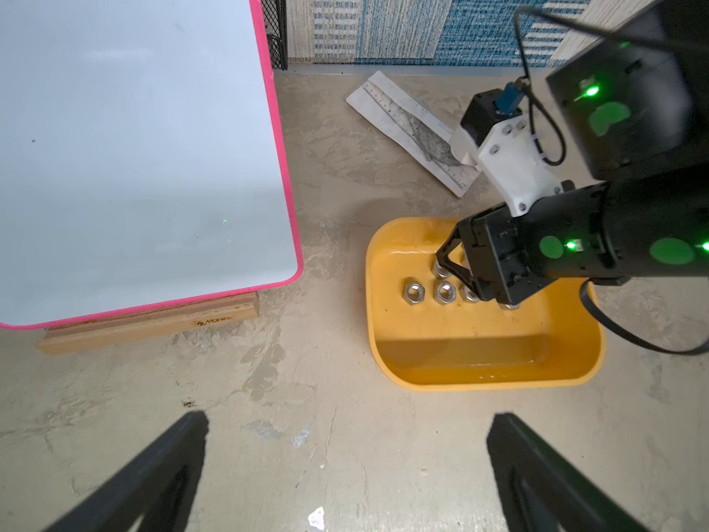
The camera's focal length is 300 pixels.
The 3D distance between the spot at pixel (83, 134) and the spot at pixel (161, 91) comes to 2 inches.
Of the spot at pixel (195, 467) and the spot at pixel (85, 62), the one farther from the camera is the spot at pixel (85, 62).
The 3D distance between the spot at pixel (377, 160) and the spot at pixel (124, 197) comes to 12 inches.
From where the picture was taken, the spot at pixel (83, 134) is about 7 inches away.
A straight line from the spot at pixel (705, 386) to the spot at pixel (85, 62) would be 26 inches long.
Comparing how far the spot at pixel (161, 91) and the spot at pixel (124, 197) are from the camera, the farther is the spot at pixel (124, 197).
